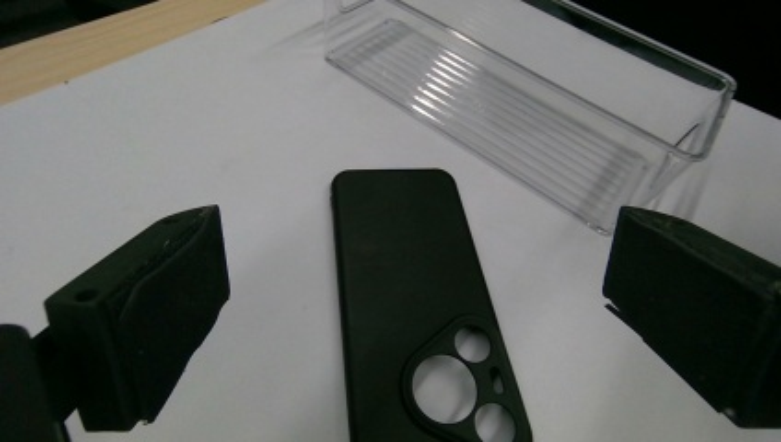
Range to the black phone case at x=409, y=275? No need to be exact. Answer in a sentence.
The z-distance from the camera to the black phone case at x=409, y=275 is 21 centimetres.

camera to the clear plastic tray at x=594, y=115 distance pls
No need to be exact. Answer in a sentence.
From the lens, the clear plastic tray at x=594, y=115 is about 21 centimetres away.

